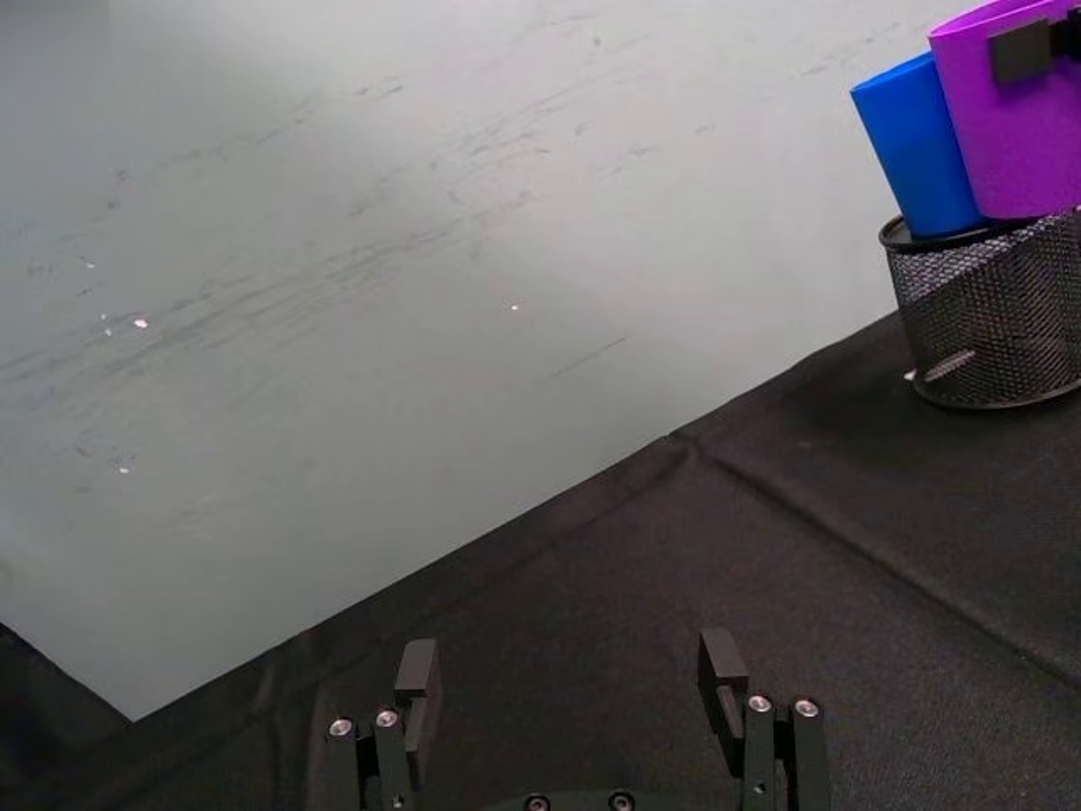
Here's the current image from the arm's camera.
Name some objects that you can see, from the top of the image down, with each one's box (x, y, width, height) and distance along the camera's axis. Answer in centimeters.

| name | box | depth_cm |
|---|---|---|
| purple plastic cup | [929, 0, 152, 220] | 28.9 |
| blue plastic cup | [851, 52, 134, 185] | 30.7 |
| black mesh pen holder | [880, 210, 201, 199] | 32.0 |

